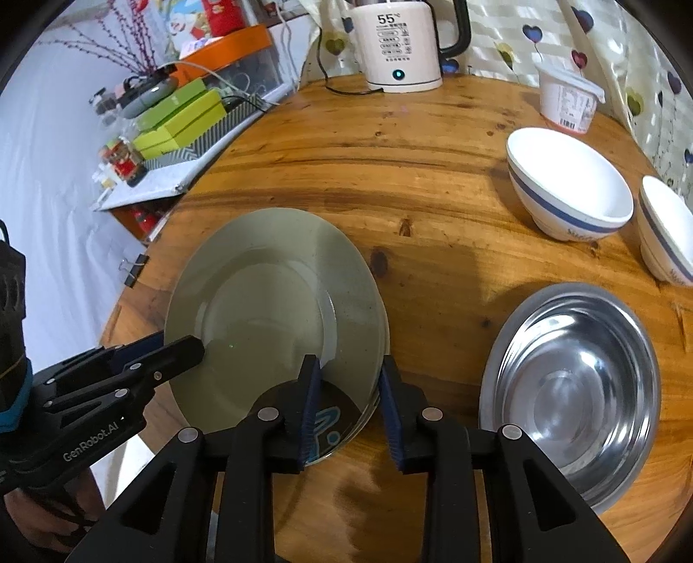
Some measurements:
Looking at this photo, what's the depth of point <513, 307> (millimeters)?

151 millimeters

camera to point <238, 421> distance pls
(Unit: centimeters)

13.4 centimeters

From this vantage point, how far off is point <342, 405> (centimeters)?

11.6 centimeters

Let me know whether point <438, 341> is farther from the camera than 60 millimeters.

yep

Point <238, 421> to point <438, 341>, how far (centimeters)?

13.0 centimeters

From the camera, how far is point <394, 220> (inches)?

8.3 inches

